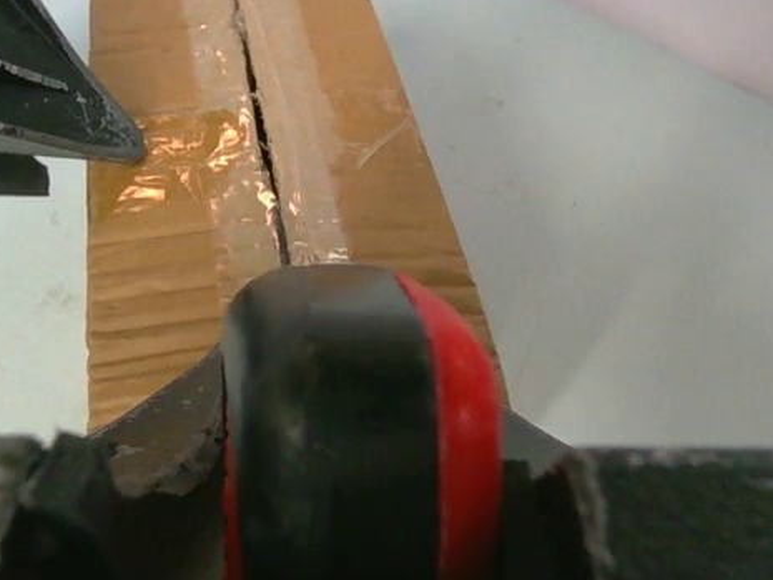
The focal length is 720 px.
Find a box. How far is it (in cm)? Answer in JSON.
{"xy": [240, 52], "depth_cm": 31.4}
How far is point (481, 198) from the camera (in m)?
0.553
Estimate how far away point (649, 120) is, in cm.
62.6
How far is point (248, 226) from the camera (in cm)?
25.9
